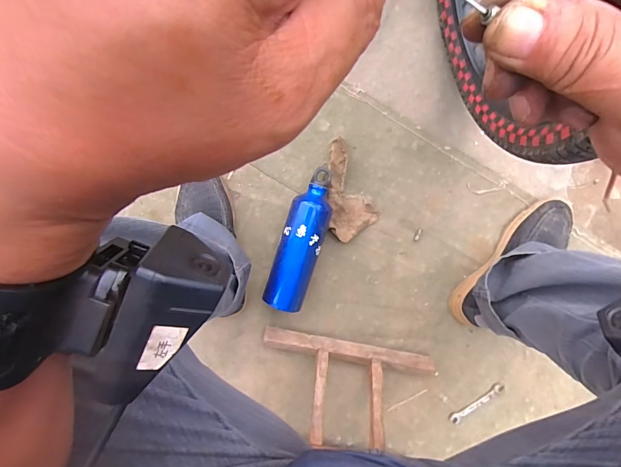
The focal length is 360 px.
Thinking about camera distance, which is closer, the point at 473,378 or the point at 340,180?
the point at 340,180

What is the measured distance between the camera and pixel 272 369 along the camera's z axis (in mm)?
687

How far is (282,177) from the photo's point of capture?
638 millimetres

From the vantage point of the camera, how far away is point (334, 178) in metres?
0.624

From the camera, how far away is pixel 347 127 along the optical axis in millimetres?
628

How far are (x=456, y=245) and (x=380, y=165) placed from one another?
205 millimetres

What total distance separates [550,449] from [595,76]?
1.051ft

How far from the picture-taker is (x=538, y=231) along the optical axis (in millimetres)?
615

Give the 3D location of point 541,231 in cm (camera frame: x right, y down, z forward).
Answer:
(38.6, -0.3, 61.6)

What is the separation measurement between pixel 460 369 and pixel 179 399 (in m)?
0.594

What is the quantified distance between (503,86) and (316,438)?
1.856ft

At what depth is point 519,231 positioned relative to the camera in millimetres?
643

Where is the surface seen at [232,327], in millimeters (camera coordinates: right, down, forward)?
(-144, 175, 667)

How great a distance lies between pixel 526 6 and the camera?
11.4cm

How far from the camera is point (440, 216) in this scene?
662mm

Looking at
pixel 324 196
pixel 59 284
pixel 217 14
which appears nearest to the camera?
pixel 217 14

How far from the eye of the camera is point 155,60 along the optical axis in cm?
6.9

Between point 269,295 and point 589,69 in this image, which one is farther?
point 269,295

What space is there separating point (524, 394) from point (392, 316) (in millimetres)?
302

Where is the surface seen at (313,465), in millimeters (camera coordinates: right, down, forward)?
(2, 159, 247)

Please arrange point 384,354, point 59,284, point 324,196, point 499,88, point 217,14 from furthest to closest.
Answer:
point 384,354, point 324,196, point 499,88, point 59,284, point 217,14

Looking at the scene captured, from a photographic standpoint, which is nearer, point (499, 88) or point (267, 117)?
point (267, 117)

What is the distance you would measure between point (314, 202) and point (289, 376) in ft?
1.125
